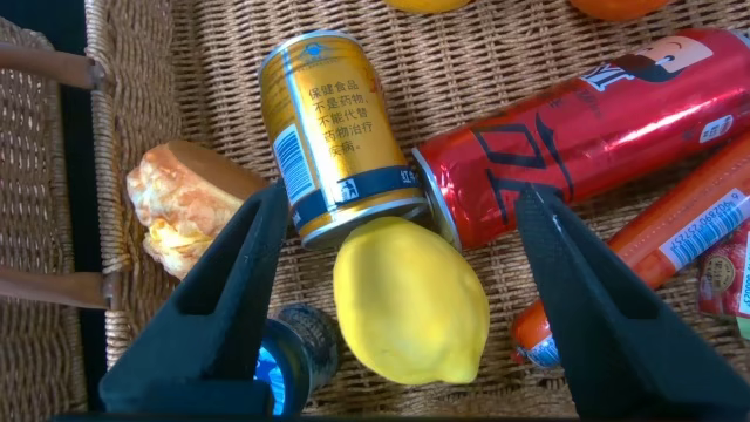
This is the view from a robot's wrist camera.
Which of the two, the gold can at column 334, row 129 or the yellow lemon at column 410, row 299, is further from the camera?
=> The gold can is the more distant one.
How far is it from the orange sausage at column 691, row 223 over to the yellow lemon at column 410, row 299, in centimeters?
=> I'd say 14cm.
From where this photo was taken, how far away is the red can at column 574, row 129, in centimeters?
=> 17cm.
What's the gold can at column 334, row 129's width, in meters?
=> Looks like 0.06m.
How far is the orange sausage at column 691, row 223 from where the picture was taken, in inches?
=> Approximately 7in.
